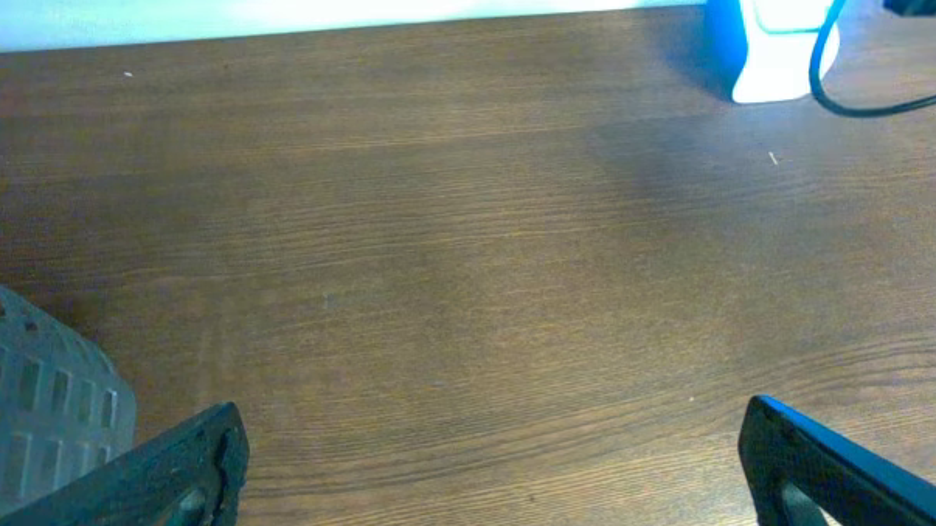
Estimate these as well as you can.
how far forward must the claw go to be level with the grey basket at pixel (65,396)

127 millimetres.

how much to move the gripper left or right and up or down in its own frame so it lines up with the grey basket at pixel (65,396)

Left 223 millimetres, then down 110 millimetres.

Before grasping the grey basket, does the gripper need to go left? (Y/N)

Y.

